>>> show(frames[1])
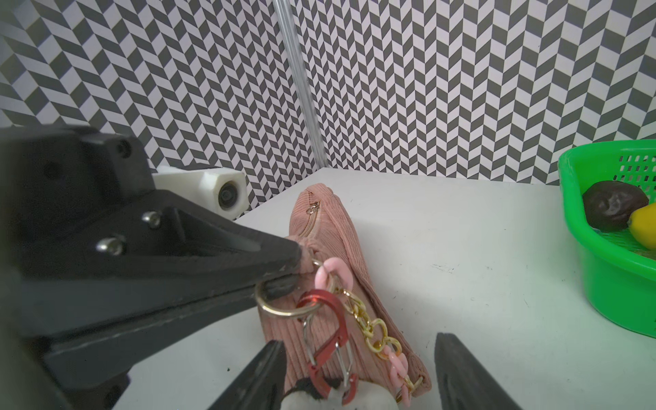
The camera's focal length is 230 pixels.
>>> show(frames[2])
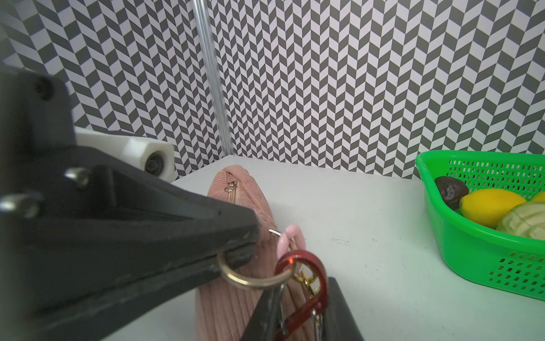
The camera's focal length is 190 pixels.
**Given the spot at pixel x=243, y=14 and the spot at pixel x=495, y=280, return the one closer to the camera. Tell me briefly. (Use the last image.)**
The spot at pixel x=495, y=280, by the look of it.

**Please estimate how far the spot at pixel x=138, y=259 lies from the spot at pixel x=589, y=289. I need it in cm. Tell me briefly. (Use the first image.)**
About 34.5 centimetres.

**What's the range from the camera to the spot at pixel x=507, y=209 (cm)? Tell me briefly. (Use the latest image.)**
27.2 centimetres or so.

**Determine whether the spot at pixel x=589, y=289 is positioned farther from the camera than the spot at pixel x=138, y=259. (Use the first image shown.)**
yes

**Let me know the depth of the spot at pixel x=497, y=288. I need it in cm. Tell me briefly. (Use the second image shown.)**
Roughly 23.3 centimetres from the viewpoint.

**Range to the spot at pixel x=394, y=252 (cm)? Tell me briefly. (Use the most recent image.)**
About 29.4 centimetres.

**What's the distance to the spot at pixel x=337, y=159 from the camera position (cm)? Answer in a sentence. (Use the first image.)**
That's 73.6 centimetres.

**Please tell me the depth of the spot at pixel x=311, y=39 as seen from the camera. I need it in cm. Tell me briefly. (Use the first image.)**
About 60.0 centimetres.

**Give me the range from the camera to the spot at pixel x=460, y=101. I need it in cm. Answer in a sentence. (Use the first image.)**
Its depth is about 46.2 centimetres.

